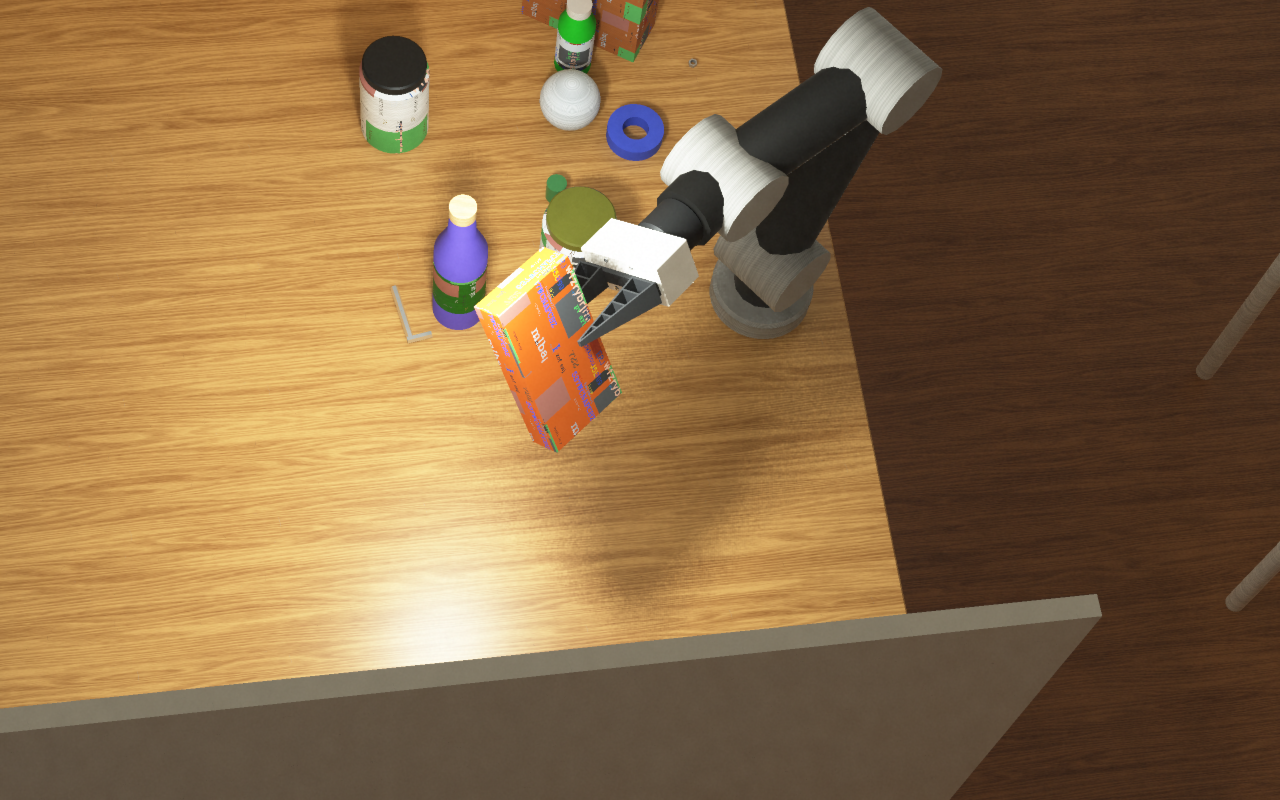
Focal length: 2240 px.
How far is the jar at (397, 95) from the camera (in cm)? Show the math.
True span ≈ 7.8 cm
Opposite edges: (360, 95), (428, 95)
Span in the image = 428 - 360 = 68 px
Depth = focal length × true span / span in the image = 2240 × 7.8 / 68 = 256.9 cm
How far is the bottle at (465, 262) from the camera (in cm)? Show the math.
True span ≈ 5.8 cm
Opposite edges: (433, 261), (486, 263)
Span in the image = √((486 - 433)² + (263 - 261)²) = 53 px
Depth = focal length × true span / span in the image = 2240 × 5.8 / 53 = 245.1 cm
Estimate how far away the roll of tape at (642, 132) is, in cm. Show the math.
True span ≈ 6.9 cm
Opposite edges: (606, 132), (663, 132)
Span in the image = 663 - 606 = 57 px
Depth = focal length × true span / span in the image = 2240 × 6.9 / 57 = 271.2 cm
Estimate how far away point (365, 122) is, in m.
2.64
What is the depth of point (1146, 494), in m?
3.37
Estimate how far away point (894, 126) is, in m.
2.34
